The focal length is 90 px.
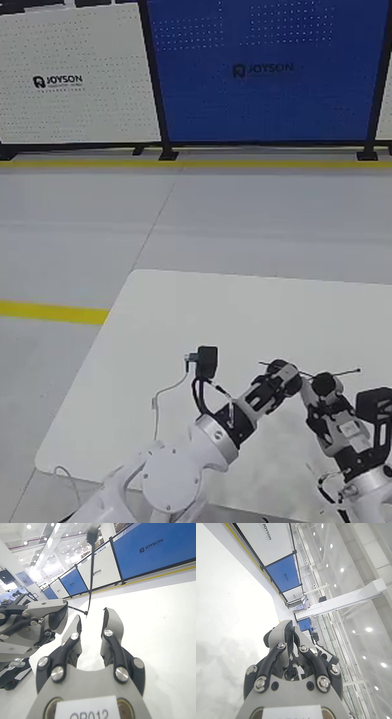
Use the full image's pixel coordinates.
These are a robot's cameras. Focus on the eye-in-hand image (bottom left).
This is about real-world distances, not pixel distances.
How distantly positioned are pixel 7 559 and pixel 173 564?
6.45 metres

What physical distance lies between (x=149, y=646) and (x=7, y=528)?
806.1 centimetres

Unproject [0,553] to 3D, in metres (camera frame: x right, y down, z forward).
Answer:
(-4.535, -3.157, 3.365)

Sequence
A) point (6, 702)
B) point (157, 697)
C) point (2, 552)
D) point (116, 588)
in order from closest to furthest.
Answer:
point (157, 697) → point (6, 702) → point (116, 588) → point (2, 552)

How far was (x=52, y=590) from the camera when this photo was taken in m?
4.08

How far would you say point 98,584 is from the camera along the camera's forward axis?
2.76 metres

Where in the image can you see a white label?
(85, 708)

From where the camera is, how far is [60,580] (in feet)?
10.99

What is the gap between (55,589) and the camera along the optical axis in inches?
153.75

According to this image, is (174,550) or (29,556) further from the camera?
(29,556)

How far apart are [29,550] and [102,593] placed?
6654 millimetres

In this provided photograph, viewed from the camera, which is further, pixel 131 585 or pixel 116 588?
pixel 116 588

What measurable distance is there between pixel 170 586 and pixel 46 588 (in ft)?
16.99

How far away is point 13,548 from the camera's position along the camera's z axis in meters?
4.49

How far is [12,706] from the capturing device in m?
1.06

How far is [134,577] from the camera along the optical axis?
2.20m

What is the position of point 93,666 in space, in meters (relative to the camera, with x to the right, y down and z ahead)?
(-0.013, 0.132, 0.247)

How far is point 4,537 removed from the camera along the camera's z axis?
3950mm
